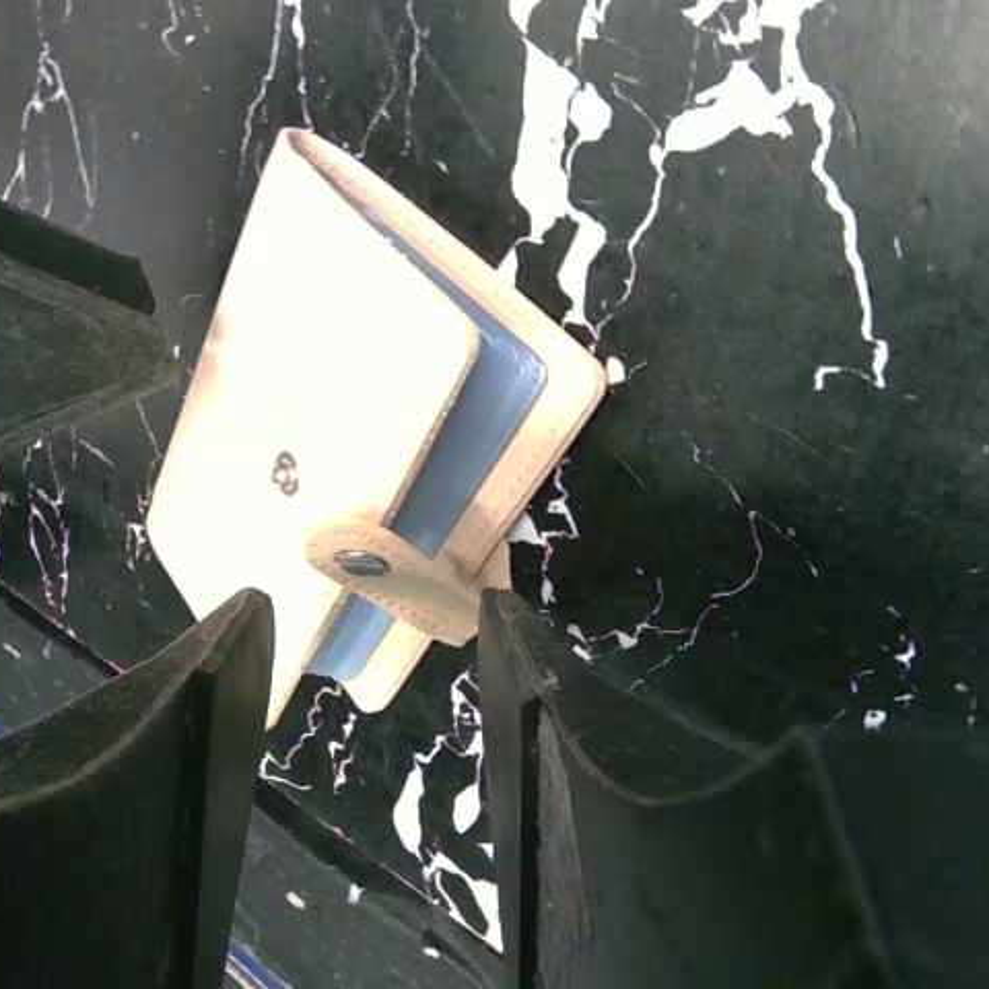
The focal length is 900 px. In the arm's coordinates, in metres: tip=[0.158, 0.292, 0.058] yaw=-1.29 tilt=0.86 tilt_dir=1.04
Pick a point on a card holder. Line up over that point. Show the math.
Card holder: pixel (394, 392)
Spot straight below the gripper: (420, 585)
Offset right in the picture: about -0.007 m
Offset up in the picture: about 0.033 m
Picture right, in the arm's axes = (cos(yaw), sin(yaw)) = (cos(-1.29), sin(-1.29)) = (0.277, -0.961)
Picture up, in the arm's axes = (-sin(yaw), cos(yaw)) = (0.961, 0.277)
Move = offset right * picture right + offset up * picture up = -0.007 * (0.277, -0.961) + 0.033 * (0.961, 0.277) = (0.030, 0.016) m
Target = tip + move = (0.158, 0.292) + (0.030, 0.016) = (0.188, 0.308) m
Distance to move = sqrt(0.030^2 + 0.016^2) = 0.034 m
Lined up before moving (within 0.02 m)? 0.034 >= 0.02, so no
